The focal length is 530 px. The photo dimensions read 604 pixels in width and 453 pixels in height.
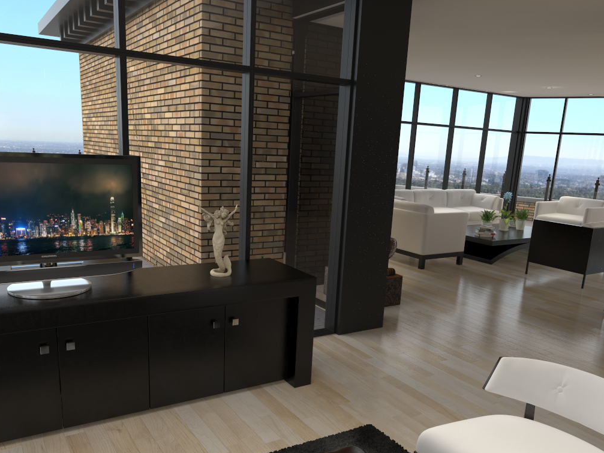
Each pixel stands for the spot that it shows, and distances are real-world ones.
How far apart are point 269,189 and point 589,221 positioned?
7.27 m

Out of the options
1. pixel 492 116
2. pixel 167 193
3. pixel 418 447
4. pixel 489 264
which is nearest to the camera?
pixel 418 447

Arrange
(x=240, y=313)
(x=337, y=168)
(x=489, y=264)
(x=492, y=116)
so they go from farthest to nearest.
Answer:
(x=492, y=116) > (x=489, y=264) > (x=337, y=168) > (x=240, y=313)

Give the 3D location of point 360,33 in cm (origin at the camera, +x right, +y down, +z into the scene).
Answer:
(43, -142, 407)

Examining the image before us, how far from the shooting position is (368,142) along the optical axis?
168 inches

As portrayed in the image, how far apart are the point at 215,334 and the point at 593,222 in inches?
212

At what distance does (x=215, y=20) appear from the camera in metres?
3.57

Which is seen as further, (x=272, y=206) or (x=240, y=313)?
(x=272, y=206)

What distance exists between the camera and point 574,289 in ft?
21.1

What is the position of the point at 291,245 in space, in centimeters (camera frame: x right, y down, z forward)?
(-8, 15, 415)

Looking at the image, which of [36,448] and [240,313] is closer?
[36,448]

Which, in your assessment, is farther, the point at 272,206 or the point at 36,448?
the point at 272,206

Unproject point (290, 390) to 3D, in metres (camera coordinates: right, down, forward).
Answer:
(-0.07, 1.06, 3.36)

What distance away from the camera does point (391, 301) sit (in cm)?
534

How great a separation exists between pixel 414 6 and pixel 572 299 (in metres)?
3.63

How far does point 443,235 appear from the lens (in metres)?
7.23

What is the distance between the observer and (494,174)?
11.4 metres

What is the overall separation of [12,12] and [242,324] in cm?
213

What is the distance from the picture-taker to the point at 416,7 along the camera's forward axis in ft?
15.6

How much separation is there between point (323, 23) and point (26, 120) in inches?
84.6

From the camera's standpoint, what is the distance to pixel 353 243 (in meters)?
4.36

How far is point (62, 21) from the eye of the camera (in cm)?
310

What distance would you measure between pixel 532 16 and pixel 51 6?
3894mm
